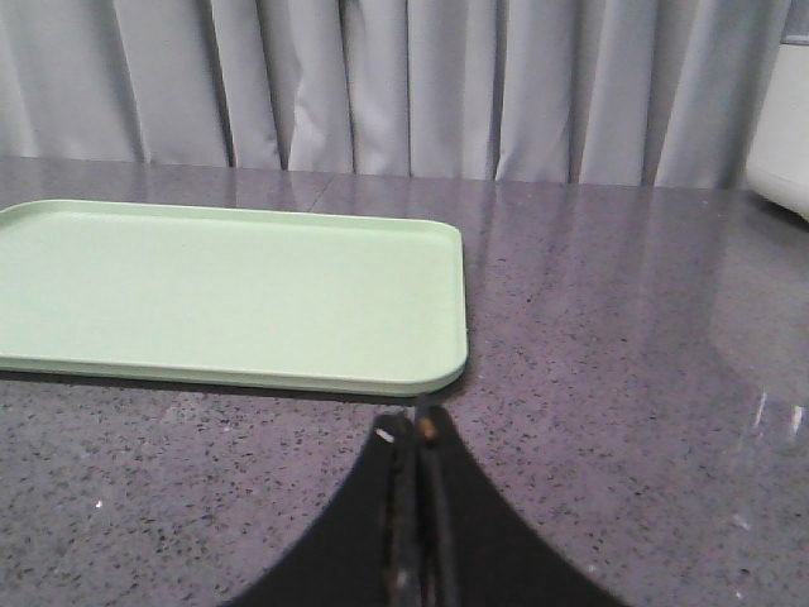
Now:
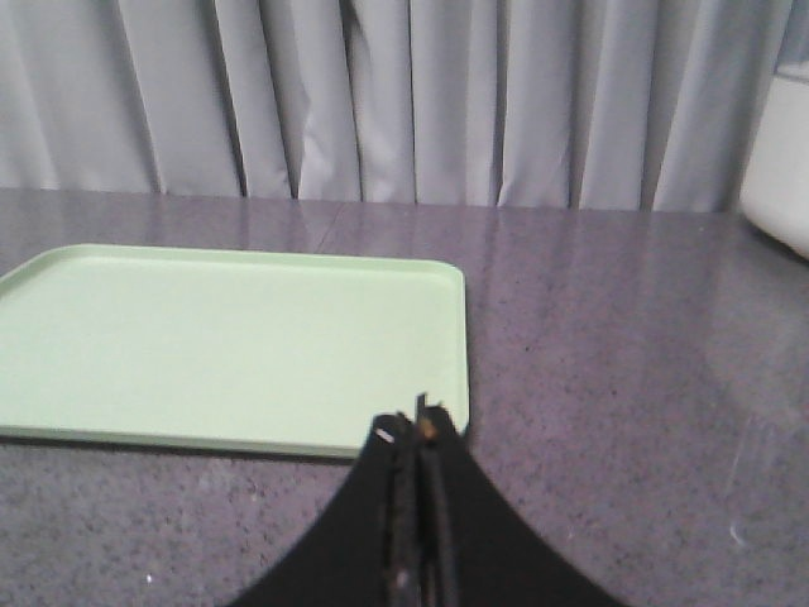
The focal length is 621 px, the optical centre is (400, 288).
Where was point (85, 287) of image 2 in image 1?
[56, 237]
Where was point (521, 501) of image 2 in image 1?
[525, 436]
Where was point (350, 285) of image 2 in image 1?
[340, 241]
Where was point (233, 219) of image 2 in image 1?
[219, 186]
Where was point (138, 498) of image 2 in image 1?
[95, 427]
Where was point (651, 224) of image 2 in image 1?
[654, 198]
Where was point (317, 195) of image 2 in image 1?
[308, 166]
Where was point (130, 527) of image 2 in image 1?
[83, 455]
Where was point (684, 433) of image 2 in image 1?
[701, 376]
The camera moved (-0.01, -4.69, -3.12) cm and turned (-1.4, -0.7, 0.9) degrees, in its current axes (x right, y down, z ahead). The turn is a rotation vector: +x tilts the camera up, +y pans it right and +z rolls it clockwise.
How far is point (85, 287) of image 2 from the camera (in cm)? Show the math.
Same point in image 1: (56, 237)
Lens distortion: small
Corrected for the turn = (56, 237) rotated by (1.4, 0.7, -0.9) degrees = (64, 227)
Disparity in y = 227 − 287 = -60 px
Pixels from centre = 227 − 288 = -61 px
Depth = (focal length × move down − pixels from centre × move ahead) / disparity = (621 × (-4.69) − (-61) × (-3.12)) / (-60) = (-2912.49 − 190.32) / (-60) = -3102.81 / (-60) = 51.7 cm
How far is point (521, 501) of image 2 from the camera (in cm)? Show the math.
Same point in image 1: (525, 436)
Lens distortion: small
Corrected for the turn = (525, 436) rotated by (1.4, 0.7, -0.9) degrees = (534, 418)
Disparity in y = 418 − 501 = -83 px
Pixels from centre = 418 − 288 = 130 px
Depth = (focal length × move down − pixels from centre × move ahead) / disparity = (621 × (-4.69) − 130 × (-3.12)) / (-83) = (-2912.49 − (-405.6)) / (-83) = -2506.89 / (-83) = 30.2 cm
